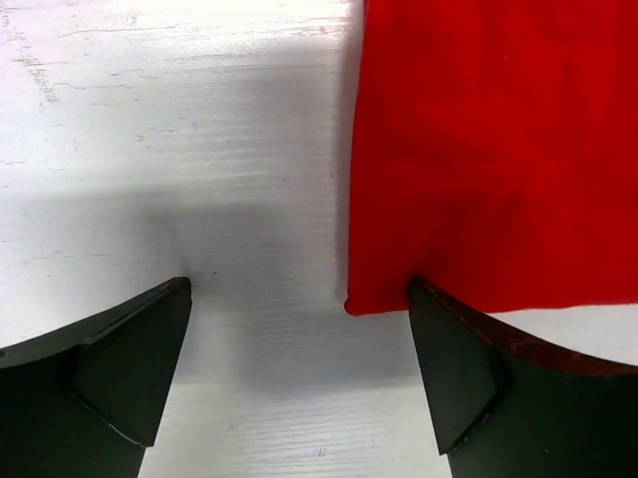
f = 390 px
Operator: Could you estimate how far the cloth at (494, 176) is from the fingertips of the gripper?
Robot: 0.081 m
